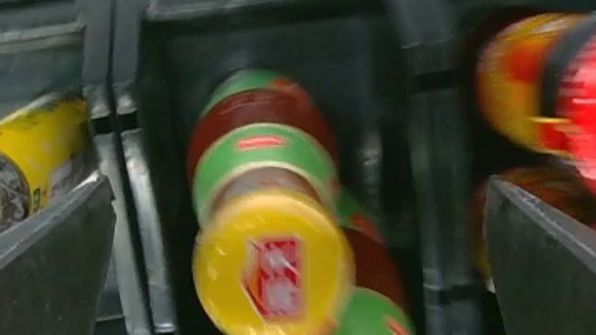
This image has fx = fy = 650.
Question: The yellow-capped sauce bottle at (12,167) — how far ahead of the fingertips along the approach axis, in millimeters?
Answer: 44 millimeters forward.

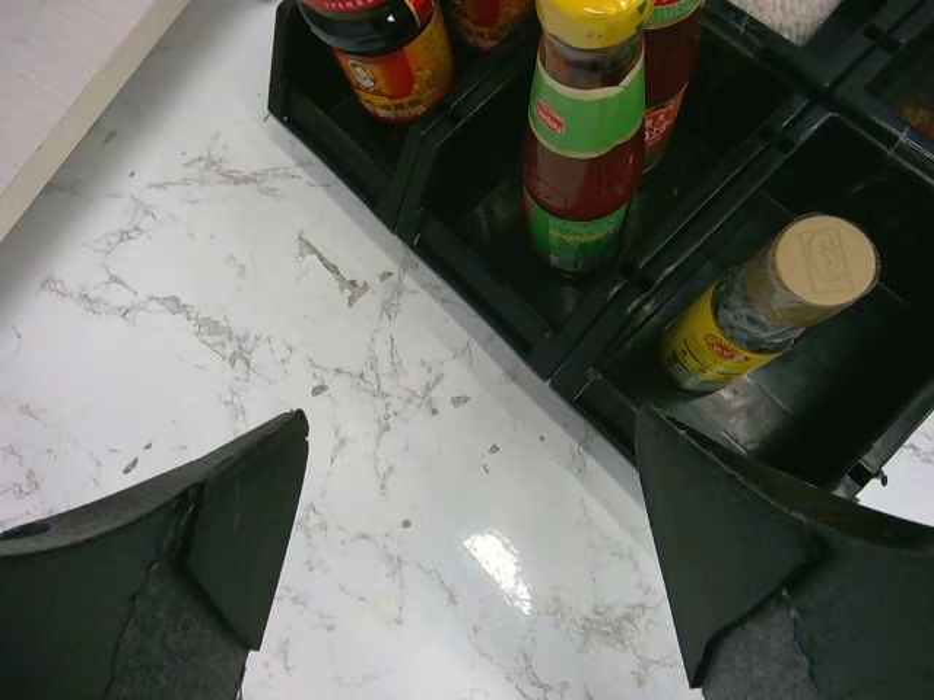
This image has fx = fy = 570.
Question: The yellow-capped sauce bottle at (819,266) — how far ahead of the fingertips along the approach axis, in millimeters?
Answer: 42 millimeters forward.

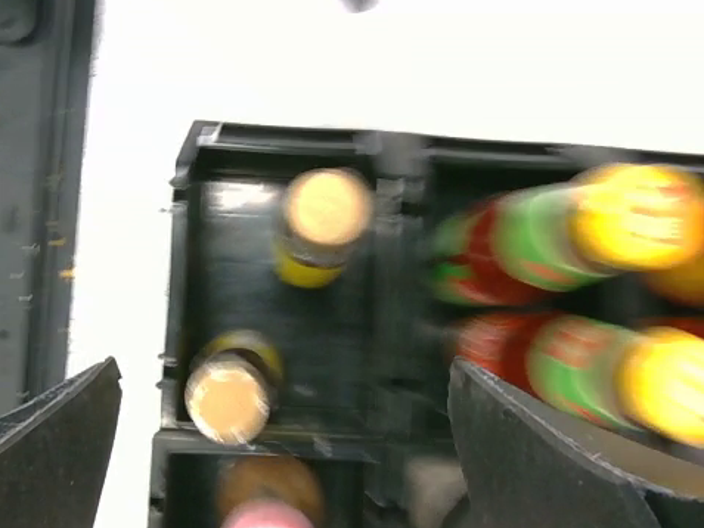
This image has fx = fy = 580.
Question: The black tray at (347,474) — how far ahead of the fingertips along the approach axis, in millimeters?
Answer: 68 millimeters forward.

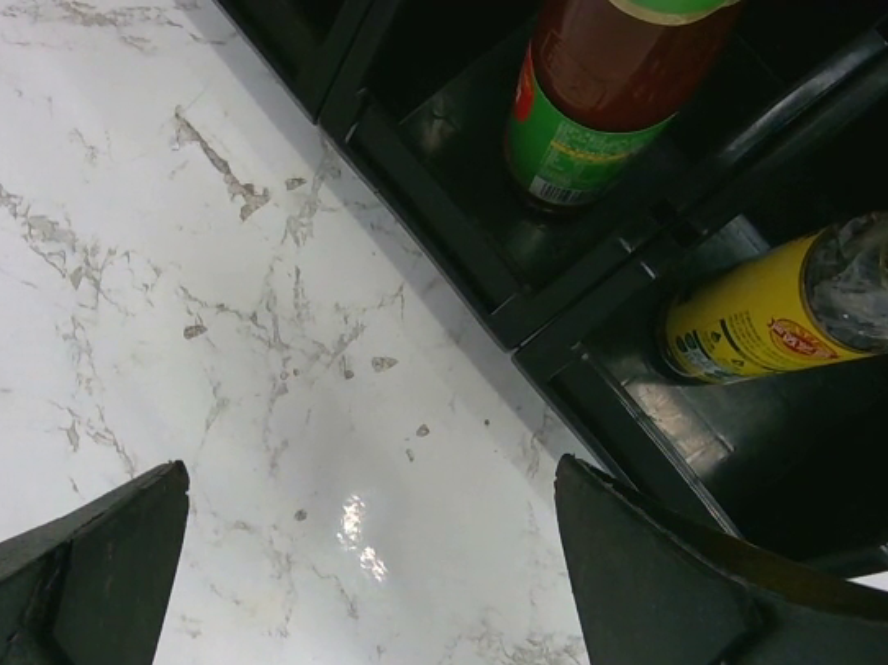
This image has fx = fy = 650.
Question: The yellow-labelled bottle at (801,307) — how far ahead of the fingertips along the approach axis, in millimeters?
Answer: 44 millimeters forward.

